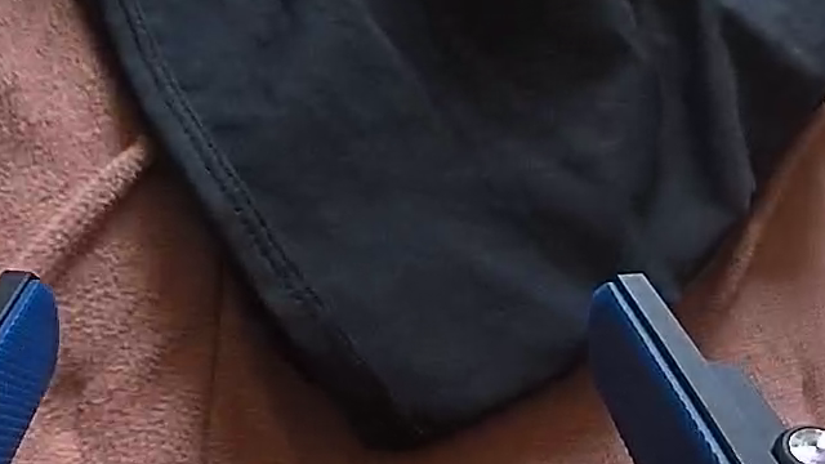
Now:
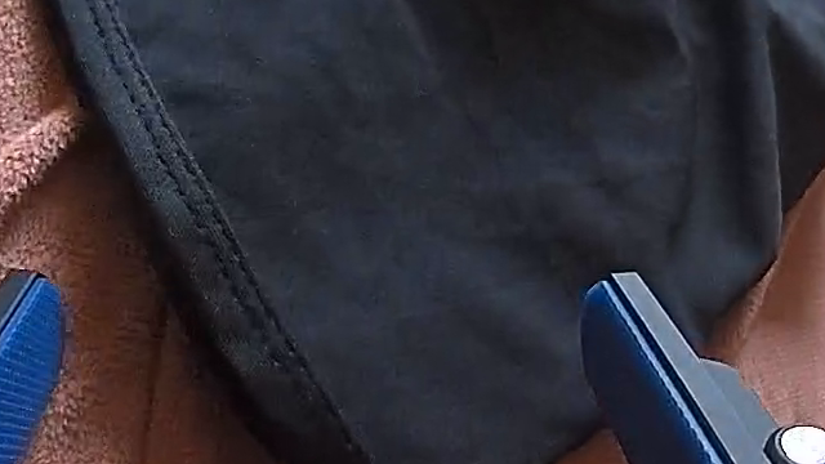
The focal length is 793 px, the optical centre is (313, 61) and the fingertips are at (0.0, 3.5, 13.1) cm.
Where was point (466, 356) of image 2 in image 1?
[459, 301]
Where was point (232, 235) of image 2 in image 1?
[261, 215]
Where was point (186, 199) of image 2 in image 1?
[226, 193]
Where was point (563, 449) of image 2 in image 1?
[555, 375]
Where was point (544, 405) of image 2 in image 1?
[532, 339]
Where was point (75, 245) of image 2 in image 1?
[153, 236]
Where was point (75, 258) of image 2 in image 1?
[153, 245]
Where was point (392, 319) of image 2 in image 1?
[394, 272]
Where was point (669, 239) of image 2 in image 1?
[638, 206]
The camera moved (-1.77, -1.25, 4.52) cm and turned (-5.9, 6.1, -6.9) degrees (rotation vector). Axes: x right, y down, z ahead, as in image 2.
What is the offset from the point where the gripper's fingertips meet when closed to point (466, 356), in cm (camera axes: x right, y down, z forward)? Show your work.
Same point in image 1: (459, 301)
Lens distortion: large, but it mostly cancels out here
Corrected for the turn = (459, 301) rotated by (5.9, -6.1, 6.9) degrees = (347, 222)
Disparity in y = 222 - 356 = -134 px
Pixels from centre = 222 - 61 = 161 px
Depth = (focal length · move down - pixels from centre · move ahead) / disparity = (793 · (-1.25) - 161 · 4.52) / (-134) = (-991.25 - 727.72) / (-134) = -1718.97 / (-134) = 12.8 cm
Right of the camera ≈ 2.6 cm
Down from the camera ≈ 5.1 cm
Offset = (right, down, depth) - fingertips = (2.6, 5.1, 12.8) - (0.0, 3.5, 13.1) = (2.6, 1.6, -0.3) cm
Between the fingers? maybe
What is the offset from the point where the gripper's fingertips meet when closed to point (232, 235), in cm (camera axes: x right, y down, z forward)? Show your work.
Same point in image 1: (261, 215)
Lens distortion: small
Corrected for the turn = (261, 215) rotated by (5.9, -6.1, 6.9) degrees = (163, 121)
Disparity in y = 121 - 235 = -114 px
Pixels from centre = 121 - 61 = 60 px
Depth = (focal length · move down - pixels from centre · move ahead) / disparity = (793 · (-1.25) - 60 · 4.52) / (-114) = (-991.25 - 271.2) / (-114) = -1262.45 / (-114) = 11.1 cm
Right of the camera = (x - centre x) · depth / focal length = (232 - 313) · 11.1 / 793 = -1.1 cm
Down from the camera = (y - centre y) · depth / focal length = (235 - 61) · 11.1 / 793 = 2.4 cm
Offset = (right, down, depth) - fingertips = (-1.1, 2.4, 11.1) - (0.0, 3.5, 13.1) = (-1.1, -1.1, -2.0) cm
Between the fingers? maybe
